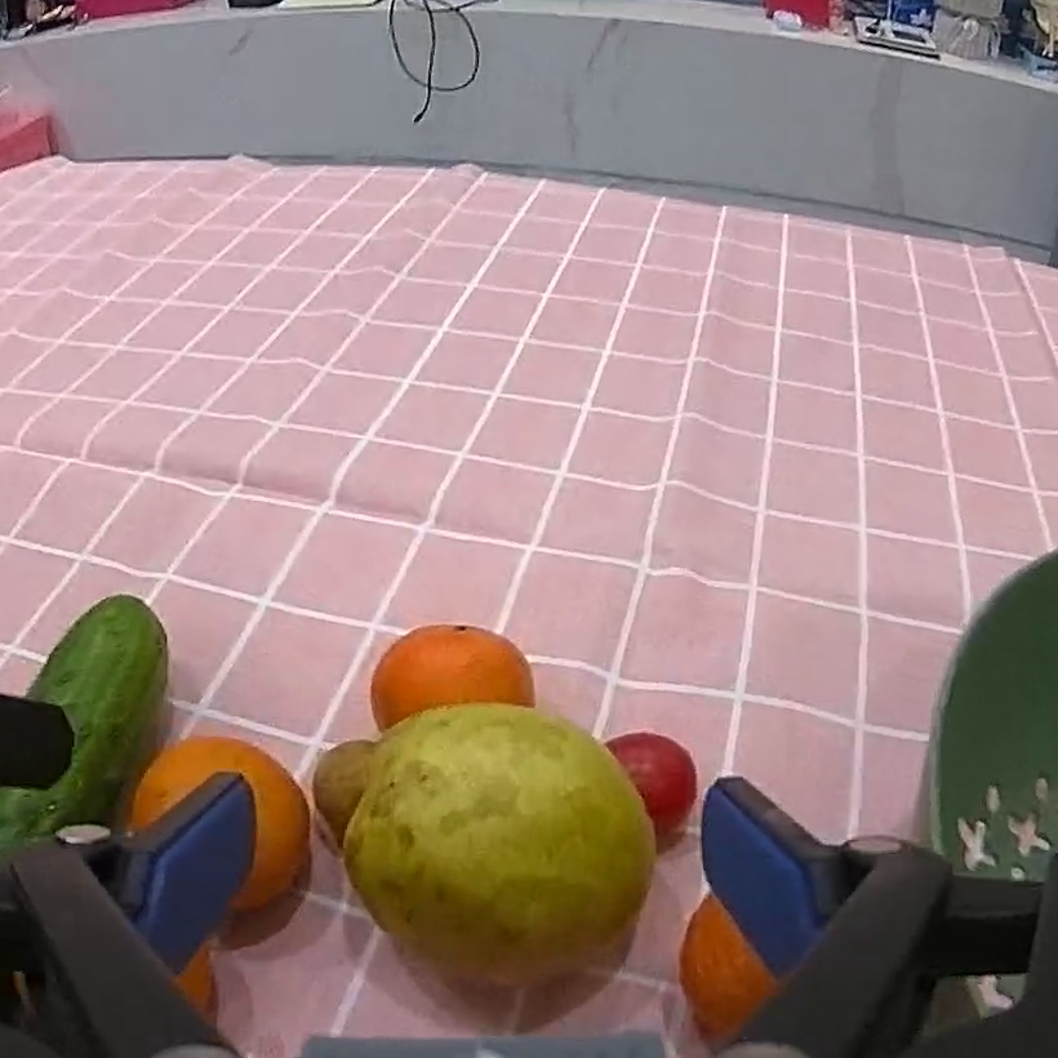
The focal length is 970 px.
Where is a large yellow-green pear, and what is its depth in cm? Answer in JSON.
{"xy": [501, 844], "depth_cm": 18.6}
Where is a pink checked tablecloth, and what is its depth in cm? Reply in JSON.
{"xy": [497, 418], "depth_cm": 38.7}
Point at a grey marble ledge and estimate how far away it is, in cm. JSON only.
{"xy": [623, 70], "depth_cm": 150.3}
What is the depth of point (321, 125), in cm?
169.5
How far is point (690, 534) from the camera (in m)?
0.332
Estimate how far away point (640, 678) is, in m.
0.286
